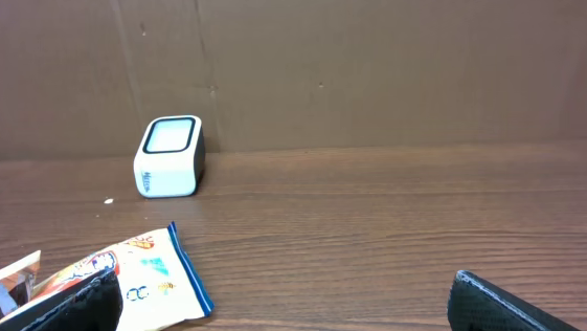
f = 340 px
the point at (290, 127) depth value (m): 0.63
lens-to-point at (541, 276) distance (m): 0.33
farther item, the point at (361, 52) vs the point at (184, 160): point at (361, 52)
